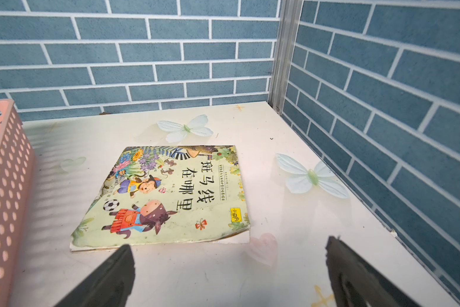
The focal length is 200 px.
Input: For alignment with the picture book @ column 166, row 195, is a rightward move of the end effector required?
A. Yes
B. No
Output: B
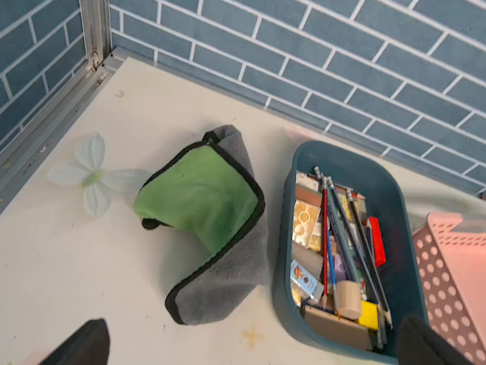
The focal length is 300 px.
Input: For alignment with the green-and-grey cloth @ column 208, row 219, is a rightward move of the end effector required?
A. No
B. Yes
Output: A
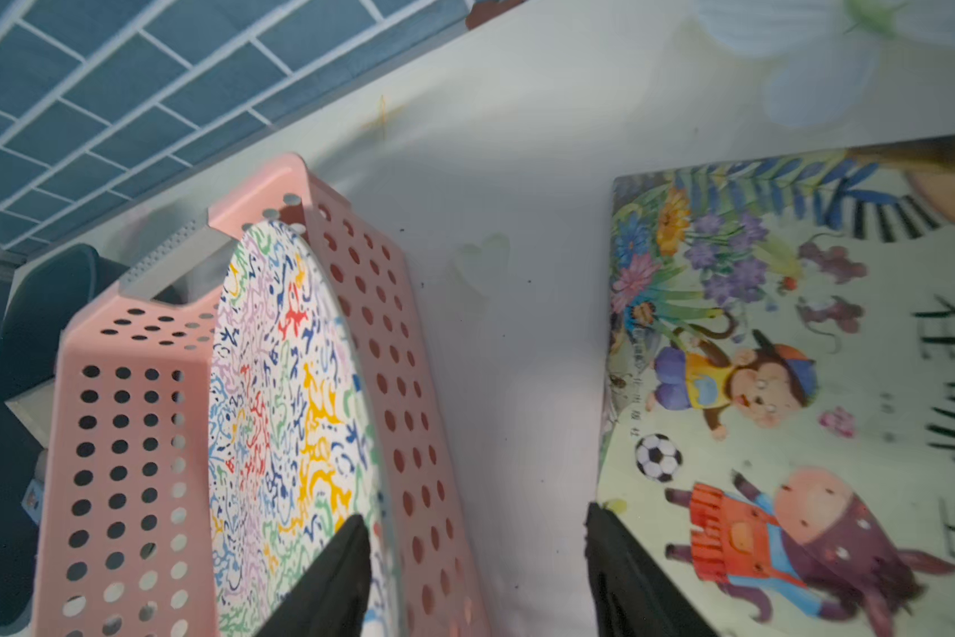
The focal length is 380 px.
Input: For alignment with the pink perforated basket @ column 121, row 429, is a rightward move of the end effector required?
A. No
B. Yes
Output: A
